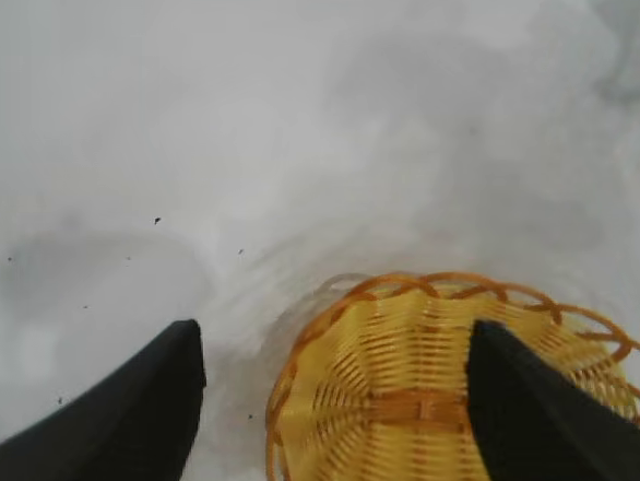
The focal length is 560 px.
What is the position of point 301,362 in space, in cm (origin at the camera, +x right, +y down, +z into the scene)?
(-0.8, 5.4, 25.3)

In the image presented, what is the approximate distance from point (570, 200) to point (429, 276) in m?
0.091

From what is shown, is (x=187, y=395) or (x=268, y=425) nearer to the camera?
(x=187, y=395)

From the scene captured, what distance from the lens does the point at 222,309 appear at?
0.252 m

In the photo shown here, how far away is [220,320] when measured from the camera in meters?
0.252

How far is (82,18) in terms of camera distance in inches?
9.98

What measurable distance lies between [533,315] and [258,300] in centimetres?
13.0

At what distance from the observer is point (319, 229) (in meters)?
0.266

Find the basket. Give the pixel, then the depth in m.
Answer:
[418, 412], 0.262 m

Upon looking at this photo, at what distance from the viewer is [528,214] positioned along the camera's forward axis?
0.290 metres

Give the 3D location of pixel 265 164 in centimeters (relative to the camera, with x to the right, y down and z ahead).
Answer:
(-2.5, -3.5, 26.3)

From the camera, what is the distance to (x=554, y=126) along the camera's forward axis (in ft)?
0.980

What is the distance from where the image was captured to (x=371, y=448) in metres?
0.255

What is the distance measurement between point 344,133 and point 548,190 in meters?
0.113

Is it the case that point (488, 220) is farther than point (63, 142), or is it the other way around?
point (488, 220)

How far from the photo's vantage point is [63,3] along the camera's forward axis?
9.94 inches

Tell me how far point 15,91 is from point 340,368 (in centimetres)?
18.4

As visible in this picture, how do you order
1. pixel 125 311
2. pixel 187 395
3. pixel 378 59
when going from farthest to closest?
pixel 378 59, pixel 125 311, pixel 187 395
